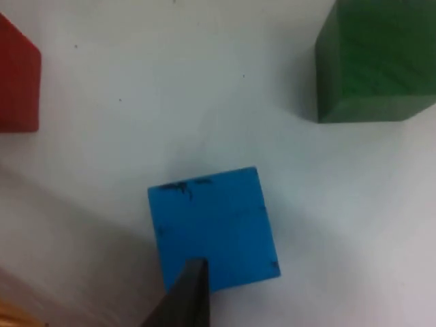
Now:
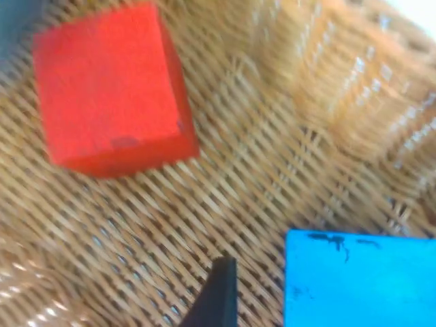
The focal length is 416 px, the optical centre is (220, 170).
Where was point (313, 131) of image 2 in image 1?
out of view
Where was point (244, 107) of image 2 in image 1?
out of view
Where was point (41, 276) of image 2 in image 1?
out of view
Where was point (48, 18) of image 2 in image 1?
out of view
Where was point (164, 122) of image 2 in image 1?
out of view
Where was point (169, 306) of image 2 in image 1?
out of view
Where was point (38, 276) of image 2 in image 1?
out of view
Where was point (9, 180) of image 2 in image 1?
out of view
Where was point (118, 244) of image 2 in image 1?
out of view
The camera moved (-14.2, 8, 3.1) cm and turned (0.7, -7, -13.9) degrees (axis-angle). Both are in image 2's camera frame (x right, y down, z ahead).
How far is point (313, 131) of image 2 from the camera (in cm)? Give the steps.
Match in image 1: out of view, so can't triangulate
Depth by eye ≈ 19.0 cm
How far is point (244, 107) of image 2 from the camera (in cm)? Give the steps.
Match in image 1: out of view, so can't triangulate
Depth by eye ≈ 19.5 cm
